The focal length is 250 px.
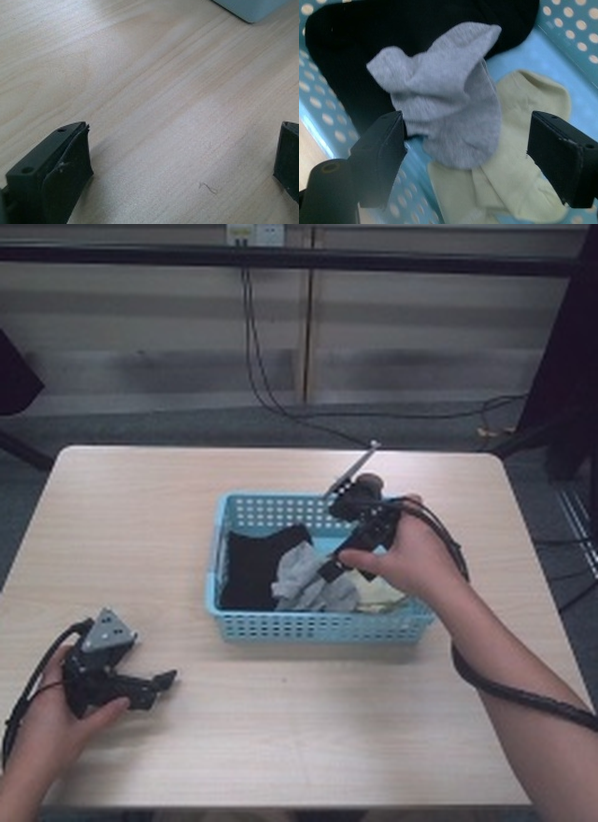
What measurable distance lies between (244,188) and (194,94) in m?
0.055

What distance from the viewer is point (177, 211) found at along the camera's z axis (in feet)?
0.339

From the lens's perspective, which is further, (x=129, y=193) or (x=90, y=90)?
(x=90, y=90)

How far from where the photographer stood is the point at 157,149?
0.118 metres

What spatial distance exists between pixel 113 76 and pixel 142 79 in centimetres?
1.7

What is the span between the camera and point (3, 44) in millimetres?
155

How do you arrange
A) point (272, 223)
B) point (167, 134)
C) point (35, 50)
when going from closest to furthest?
point (272, 223) → point (167, 134) → point (35, 50)

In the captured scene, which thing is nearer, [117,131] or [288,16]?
[117,131]

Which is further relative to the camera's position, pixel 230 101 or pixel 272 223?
pixel 230 101

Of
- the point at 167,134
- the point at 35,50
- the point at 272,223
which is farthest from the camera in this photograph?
the point at 35,50

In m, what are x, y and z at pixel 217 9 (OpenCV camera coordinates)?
(0.046, -0.070, 0.167)

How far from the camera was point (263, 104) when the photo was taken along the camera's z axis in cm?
12.9

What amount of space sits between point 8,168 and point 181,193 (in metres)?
0.081

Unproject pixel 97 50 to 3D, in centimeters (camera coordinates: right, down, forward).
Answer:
(-3.1, -3.7, 15.1)

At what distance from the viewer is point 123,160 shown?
0.379ft

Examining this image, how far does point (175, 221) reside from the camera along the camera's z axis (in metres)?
0.101

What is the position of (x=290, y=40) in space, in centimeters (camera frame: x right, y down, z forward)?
(8.9, -4.5, 15.1)

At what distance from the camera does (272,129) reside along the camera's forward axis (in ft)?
0.397

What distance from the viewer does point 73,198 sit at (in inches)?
3.16

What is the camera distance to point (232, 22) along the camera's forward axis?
6.32 inches

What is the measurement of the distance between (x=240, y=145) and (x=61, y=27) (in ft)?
0.431

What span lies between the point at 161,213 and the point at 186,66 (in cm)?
8.2

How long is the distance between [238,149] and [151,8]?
0.111 meters
